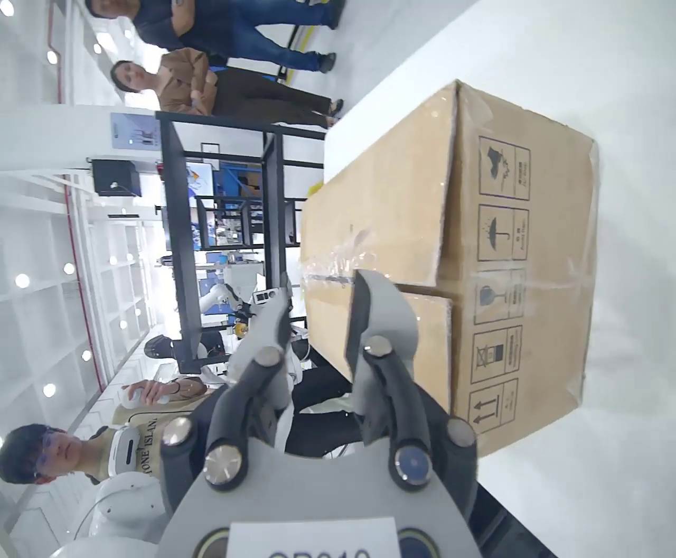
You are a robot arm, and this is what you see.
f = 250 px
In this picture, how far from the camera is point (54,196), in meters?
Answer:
Approximately 3.836 m.
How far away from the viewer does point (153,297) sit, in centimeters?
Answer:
Somewhere near 516.7 cm.
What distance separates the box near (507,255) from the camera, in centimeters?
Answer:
16.6 cm or so.
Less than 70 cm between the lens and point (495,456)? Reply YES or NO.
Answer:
YES
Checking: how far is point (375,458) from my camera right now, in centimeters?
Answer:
The depth is 6.0 cm.
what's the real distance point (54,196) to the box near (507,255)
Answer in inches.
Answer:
237.2 in
